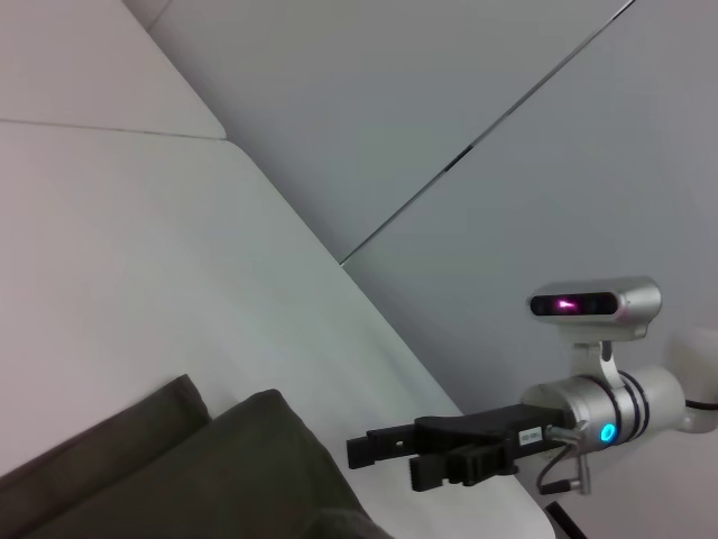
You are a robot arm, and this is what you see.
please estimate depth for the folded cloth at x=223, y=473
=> 15.4 in
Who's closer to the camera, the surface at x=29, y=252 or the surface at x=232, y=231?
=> the surface at x=29, y=252
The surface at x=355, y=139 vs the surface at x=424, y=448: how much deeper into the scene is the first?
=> 13.8 in
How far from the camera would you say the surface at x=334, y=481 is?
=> 17.2 in
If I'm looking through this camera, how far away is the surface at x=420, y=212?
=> 32.5 in
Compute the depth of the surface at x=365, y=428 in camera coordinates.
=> 23.8 in
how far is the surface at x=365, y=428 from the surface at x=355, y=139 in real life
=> 14.9 in
